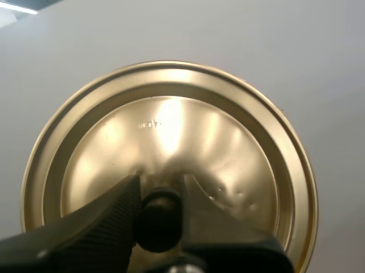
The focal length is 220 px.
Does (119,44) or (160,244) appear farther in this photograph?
(119,44)

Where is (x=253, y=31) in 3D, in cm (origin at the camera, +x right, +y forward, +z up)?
(9.7, 31.5, 15.0)

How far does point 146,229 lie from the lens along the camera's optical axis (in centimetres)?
11.3

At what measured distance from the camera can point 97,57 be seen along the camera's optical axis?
0.325 metres

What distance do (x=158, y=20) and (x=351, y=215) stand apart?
509 mm

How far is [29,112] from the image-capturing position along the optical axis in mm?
342

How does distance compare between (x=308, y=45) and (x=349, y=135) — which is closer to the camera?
(x=308, y=45)

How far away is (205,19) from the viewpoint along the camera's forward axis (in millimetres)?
310

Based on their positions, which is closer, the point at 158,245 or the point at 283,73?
the point at 158,245

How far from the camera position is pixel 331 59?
32.5 cm

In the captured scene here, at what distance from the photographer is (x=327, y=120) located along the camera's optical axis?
359 mm

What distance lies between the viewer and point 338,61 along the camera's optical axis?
32.6 cm

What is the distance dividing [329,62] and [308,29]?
6.0 centimetres

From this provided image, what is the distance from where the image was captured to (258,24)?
31.2 cm

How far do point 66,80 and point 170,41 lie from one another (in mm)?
170

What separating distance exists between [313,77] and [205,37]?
0.569ft

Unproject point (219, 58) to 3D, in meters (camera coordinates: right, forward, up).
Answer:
(0.048, 0.325, 0.113)
